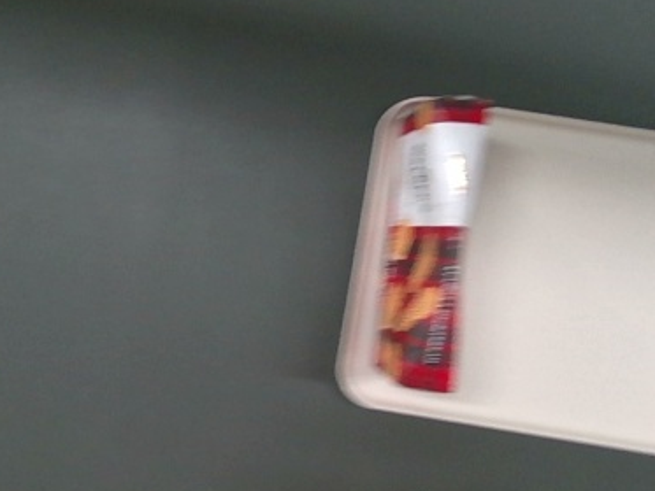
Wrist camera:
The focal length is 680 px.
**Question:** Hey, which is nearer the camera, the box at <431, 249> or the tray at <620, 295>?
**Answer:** the box

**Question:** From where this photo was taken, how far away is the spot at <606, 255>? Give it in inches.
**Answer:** 23.9in

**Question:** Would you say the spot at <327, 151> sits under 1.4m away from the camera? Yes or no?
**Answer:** yes

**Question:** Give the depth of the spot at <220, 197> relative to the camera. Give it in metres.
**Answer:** 0.584m

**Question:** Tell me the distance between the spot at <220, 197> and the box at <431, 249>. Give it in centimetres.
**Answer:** 18.8cm

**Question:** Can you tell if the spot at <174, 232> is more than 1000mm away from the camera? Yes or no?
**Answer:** no

